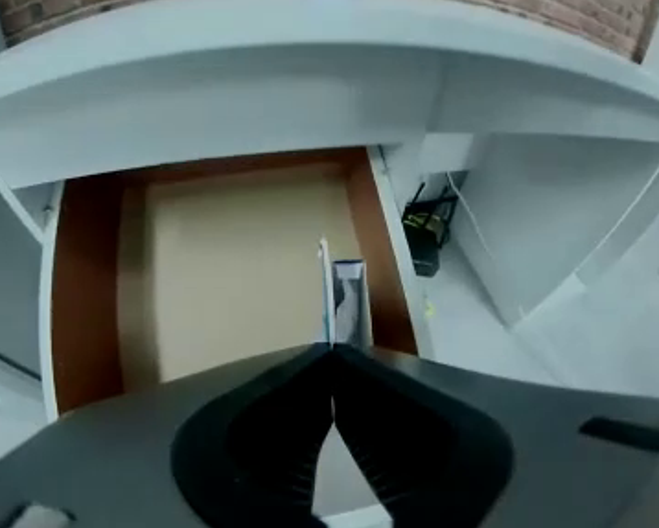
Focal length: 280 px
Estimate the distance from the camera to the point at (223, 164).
about 0.293m
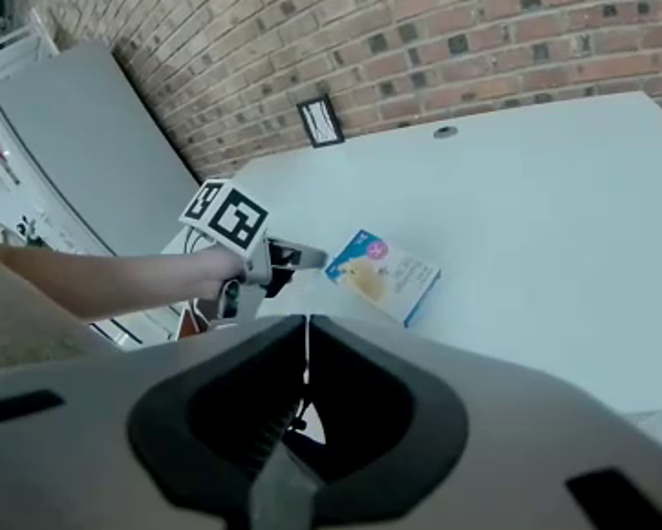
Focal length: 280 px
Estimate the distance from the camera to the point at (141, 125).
about 0.902m
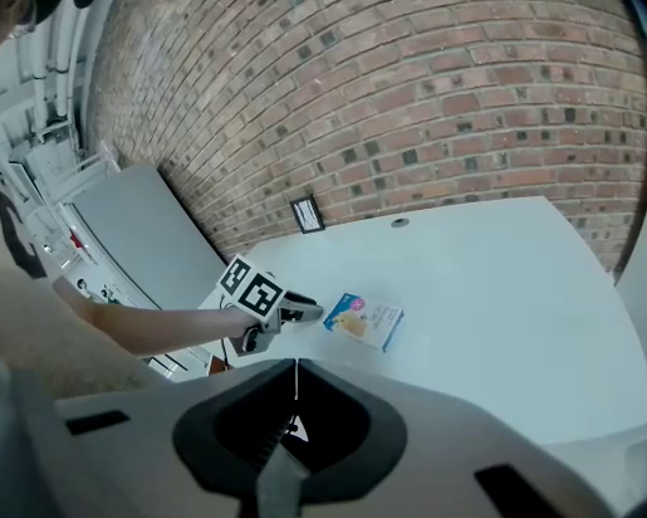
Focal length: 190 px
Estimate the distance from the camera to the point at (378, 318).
about 0.335m
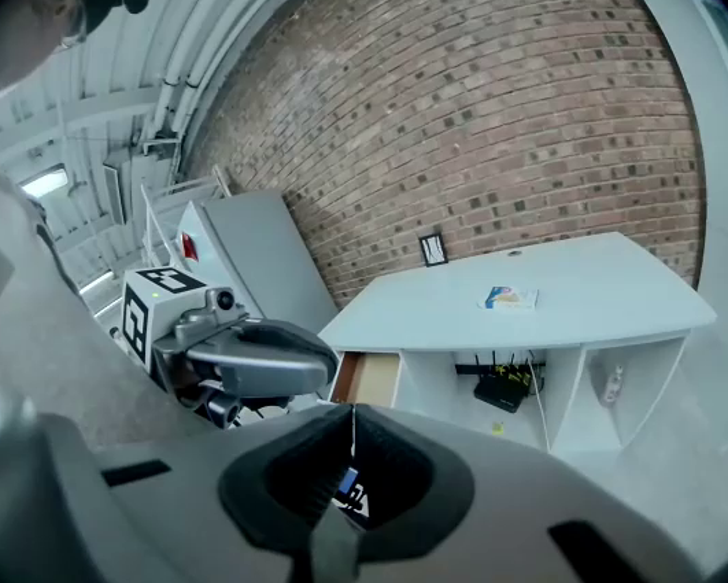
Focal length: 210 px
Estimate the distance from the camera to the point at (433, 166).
about 0.822m
